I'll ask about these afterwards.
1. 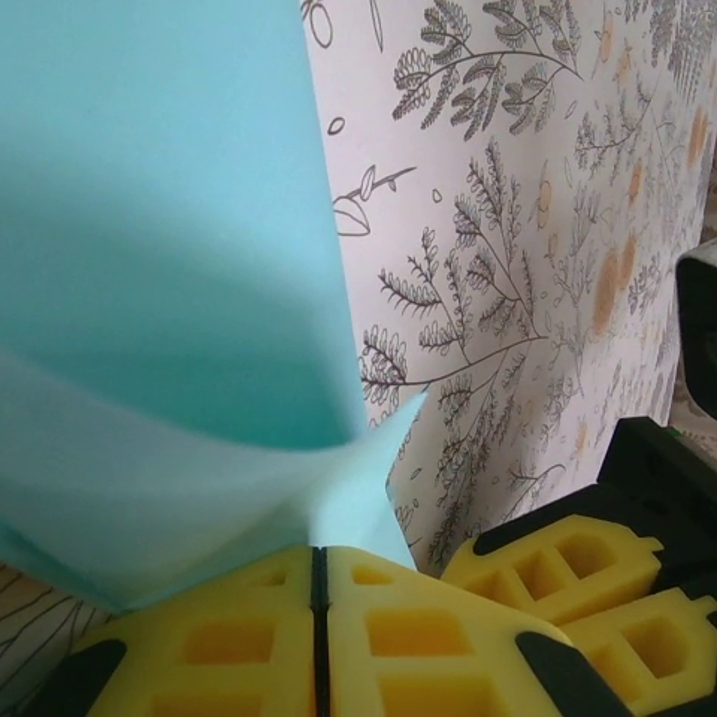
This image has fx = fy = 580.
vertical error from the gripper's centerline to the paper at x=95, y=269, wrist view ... Up: 5 cm
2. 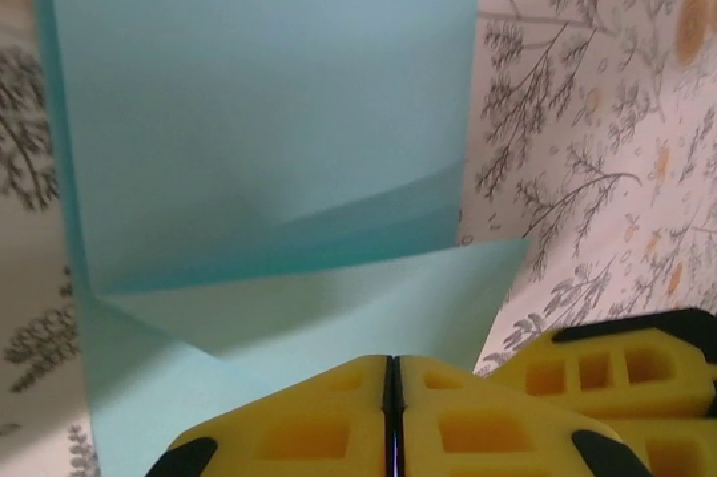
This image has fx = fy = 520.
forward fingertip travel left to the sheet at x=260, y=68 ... 3 cm
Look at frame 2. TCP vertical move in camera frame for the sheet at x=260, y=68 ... Up
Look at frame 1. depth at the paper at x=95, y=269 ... 6 cm
